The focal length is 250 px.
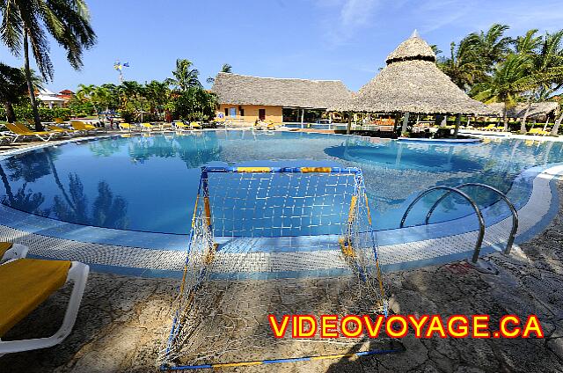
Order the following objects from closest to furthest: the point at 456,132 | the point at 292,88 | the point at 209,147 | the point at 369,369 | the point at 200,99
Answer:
the point at 369,369
the point at 209,147
the point at 456,132
the point at 200,99
the point at 292,88

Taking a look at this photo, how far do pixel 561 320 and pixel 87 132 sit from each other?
25372 mm

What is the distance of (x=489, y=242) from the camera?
403 centimetres

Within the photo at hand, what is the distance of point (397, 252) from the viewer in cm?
378

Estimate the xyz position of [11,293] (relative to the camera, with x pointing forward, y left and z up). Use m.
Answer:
(2.01, 2.16, -0.86)

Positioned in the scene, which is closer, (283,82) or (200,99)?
(200,99)

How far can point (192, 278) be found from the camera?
9.61 ft

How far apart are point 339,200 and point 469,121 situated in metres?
41.1

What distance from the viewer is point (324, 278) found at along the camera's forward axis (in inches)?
124

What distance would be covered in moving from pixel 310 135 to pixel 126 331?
22607 millimetres

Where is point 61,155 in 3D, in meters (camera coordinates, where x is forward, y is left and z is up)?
(12.34, 10.87, 1.54)

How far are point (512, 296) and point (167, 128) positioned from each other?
25.8m

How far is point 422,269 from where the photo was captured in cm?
331

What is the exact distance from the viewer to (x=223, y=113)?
3195cm

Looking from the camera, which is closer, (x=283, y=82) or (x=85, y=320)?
(x=85, y=320)

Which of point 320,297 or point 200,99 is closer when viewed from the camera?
point 320,297

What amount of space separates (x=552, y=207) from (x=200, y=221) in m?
7.47

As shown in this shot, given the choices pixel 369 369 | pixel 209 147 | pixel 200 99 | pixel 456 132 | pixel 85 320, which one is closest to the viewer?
pixel 369 369

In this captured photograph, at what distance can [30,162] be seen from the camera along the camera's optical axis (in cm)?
1059

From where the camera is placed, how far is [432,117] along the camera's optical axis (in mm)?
43406

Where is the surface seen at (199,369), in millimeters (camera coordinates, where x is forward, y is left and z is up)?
(2014, 662, -1477)

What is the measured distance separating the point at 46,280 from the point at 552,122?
1960 inches

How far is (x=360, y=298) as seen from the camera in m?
2.78
